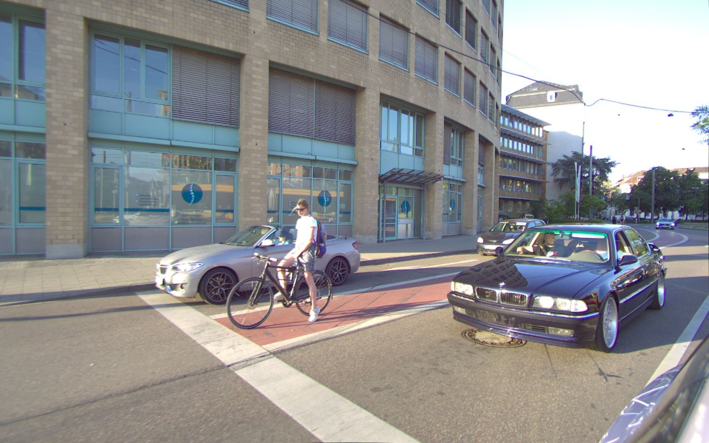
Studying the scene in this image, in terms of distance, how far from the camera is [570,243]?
691cm

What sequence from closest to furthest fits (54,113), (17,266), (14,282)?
(14,282)
(17,266)
(54,113)

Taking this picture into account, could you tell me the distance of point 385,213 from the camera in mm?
19749

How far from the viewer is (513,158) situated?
55358 mm

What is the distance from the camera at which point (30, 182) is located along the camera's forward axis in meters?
10.9

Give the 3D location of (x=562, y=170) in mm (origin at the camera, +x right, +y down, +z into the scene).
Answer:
(37241, -7874, 64300)

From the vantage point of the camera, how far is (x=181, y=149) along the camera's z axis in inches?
500

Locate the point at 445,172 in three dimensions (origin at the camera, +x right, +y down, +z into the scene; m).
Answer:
(5.70, -2.56, 21.92)

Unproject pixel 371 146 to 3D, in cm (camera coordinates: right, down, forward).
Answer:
(98, -307, 1658)

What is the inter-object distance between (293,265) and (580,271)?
147 inches

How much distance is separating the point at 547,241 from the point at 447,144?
662 inches

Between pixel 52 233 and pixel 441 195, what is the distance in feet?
55.7

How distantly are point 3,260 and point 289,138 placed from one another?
9.51m

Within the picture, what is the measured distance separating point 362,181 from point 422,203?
536cm

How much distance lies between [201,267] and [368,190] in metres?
11.0

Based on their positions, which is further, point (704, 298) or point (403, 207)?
point (403, 207)

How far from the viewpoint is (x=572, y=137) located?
63528 mm

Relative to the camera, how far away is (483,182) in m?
27.6

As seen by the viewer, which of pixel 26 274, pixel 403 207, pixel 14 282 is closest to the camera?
pixel 14 282

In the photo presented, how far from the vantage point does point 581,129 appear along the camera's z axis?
62.9 m

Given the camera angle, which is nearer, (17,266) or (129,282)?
(129,282)

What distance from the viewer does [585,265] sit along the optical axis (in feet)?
15.1
